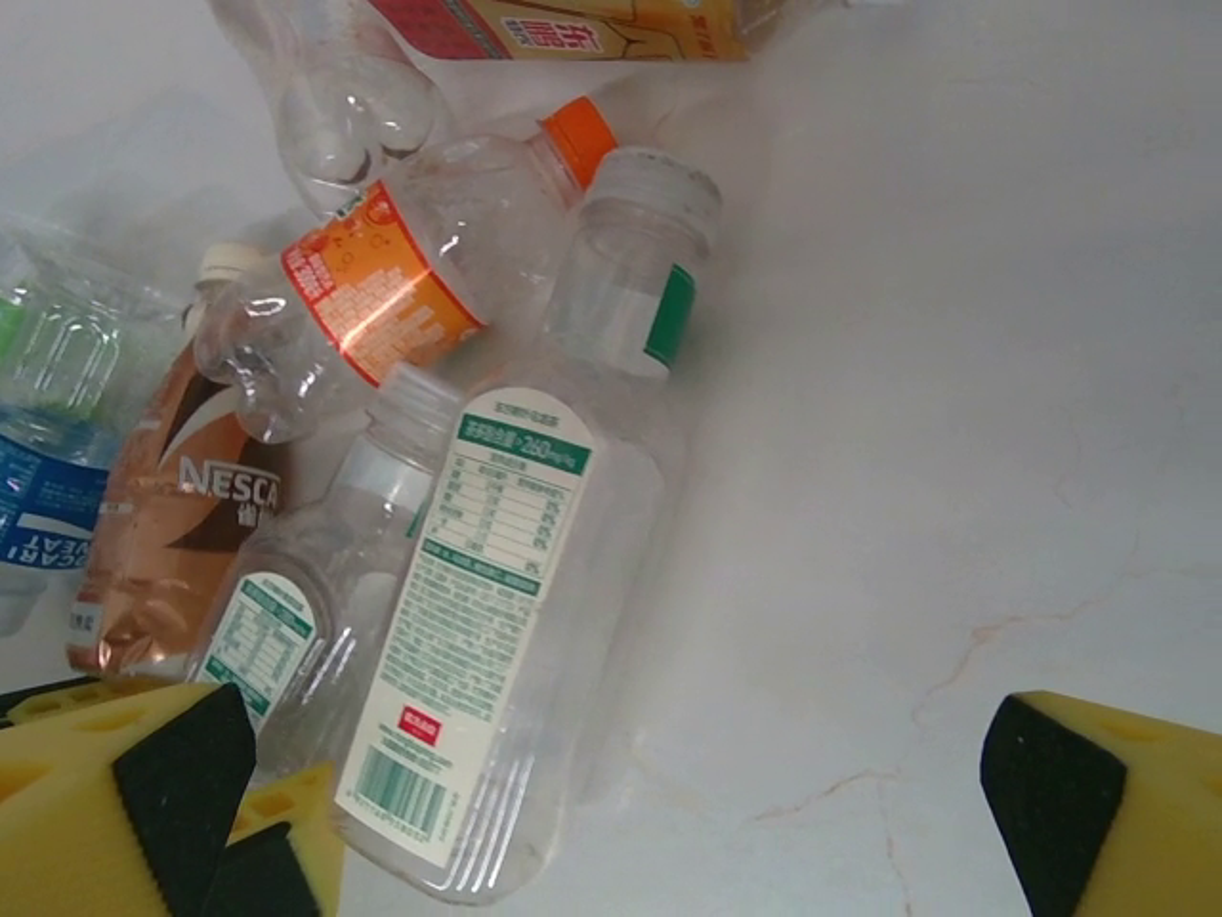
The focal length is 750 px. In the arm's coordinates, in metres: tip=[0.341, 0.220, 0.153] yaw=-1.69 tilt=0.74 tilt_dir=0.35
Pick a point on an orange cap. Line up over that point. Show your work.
Orange cap: pixel (579, 132)
Spot straight below the gripper: (793, 651)
Gap right in the image: about -0.056 m
Gap up in the image: about 0.162 m
Image right, in the arm's axes = (cos(yaw), sin(yaw)) = (cos(-1.69), sin(-1.69)) = (-0.119, -0.993)
Image up, in the arm's axes = (-sin(yaw), cos(yaw)) = (0.993, -0.119)
Move = gap right * image right + gap up * image up = -0.056 * (-0.119, -0.993) + 0.162 * (0.993, -0.119) = (0.168, 0.036) m
Goal = tip + move = (0.341, 0.220) + (0.168, 0.036) = (0.509, 0.256) m
Distance to move = sqrt(0.168^2 + 0.036^2) = 0.172 m
Lined up already (within 0.02 m)? 0.172 >= 0.02, so no
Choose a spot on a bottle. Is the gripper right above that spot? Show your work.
Bottle: pixel (461, 778)
Spot straight below the gripper: (793, 651)
Gap right in the image: about -0.069 m
Gap up in the image: about -0.028 m
Image right, in the arm's axes = (cos(yaw), sin(yaw)) = (cos(-1.69), sin(-1.69)) = (-0.119, -0.993)
Image up, in the arm's axes = (-sin(yaw), cos(yaw)) = (0.993, -0.119)
Move = gap right * image right + gap up * image up = -0.069 * (-0.119, -0.993) + (-0.028) * (0.993, -0.119) = (-0.020, 0.072) m
Goal = tip + move = (0.341, 0.220) + (-0.020, 0.072) = (0.321, 0.292) m
Distance to move = sqrt((-0.020)^2 + 0.072^2) = 0.075 m
Lined up (within 0.02 m)? 0.075 >= 0.02, so no
